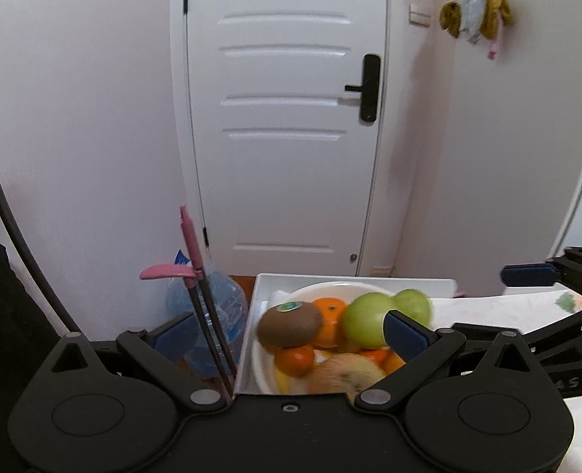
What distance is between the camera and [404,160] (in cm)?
111.7

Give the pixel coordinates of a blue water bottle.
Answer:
(231, 304)

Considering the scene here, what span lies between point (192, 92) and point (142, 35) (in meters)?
0.35

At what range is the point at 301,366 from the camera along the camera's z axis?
24.4cm

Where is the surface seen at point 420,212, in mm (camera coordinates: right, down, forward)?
(536, -101, 1116)

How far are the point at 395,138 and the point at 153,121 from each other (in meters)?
0.92

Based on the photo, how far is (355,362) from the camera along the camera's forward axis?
0.21m

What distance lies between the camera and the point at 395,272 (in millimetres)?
1407

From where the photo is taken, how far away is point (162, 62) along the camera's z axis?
84.6 cm

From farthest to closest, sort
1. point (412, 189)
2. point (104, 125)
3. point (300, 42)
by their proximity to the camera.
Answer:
point (412, 189)
point (300, 42)
point (104, 125)

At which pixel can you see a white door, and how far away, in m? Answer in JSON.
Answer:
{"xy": [287, 135], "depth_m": 1.098}

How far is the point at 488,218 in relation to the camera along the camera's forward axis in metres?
0.63

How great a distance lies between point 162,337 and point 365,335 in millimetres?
182

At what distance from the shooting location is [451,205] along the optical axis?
33.07 inches

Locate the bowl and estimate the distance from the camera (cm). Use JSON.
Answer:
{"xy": [261, 357], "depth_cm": 24.8}

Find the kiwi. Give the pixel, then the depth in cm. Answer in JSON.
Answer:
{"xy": [290, 323], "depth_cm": 24.6}

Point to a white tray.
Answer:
[256,309]

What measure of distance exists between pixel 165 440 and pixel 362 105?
3.731 feet

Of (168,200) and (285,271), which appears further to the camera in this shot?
(285,271)

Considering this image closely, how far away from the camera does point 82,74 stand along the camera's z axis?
0.47 meters

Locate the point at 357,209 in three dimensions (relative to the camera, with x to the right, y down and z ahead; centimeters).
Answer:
(29.3, -12.3, 126.0)

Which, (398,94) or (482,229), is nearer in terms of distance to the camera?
(482,229)
